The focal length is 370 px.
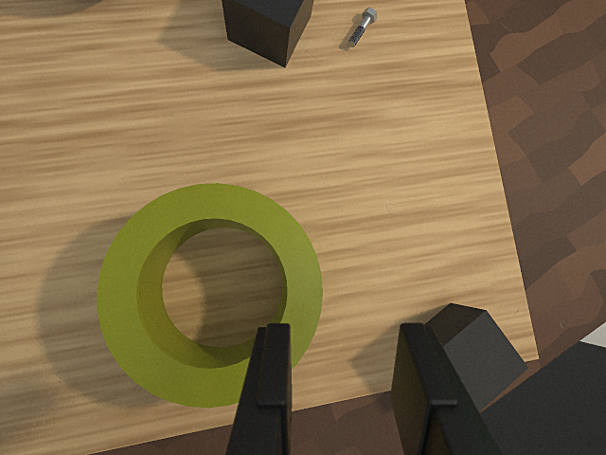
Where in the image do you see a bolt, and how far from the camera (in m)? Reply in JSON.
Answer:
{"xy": [363, 26], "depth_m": 0.257}

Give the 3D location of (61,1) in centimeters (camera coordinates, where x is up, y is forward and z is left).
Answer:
(14.9, 24.3, 16.0)

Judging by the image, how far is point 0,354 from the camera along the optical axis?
0.218m

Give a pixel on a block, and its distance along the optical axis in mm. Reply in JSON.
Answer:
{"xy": [267, 26], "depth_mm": 220}

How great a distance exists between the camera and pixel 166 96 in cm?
24.5

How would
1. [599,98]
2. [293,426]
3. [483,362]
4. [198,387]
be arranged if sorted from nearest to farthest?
[198,387] → [483,362] → [293,426] → [599,98]

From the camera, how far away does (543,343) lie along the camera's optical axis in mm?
257

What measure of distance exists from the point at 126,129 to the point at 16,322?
13.5 cm

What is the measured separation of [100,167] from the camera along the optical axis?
9.26 inches

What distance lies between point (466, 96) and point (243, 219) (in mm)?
191

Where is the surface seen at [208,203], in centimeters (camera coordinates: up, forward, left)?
(1.3, 19.3, 4.9)

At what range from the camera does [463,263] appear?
25.6cm

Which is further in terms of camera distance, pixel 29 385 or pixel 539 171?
pixel 539 171

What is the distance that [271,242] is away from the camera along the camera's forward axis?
0.638ft

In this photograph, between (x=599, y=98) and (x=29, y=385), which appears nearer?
(x=29, y=385)

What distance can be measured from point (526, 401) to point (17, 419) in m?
0.851

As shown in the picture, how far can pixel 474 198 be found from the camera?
0.261 m

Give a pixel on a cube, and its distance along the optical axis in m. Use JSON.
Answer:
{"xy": [477, 351], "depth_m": 0.208}

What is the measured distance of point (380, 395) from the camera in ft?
0.790

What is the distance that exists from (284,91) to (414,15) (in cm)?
11.4
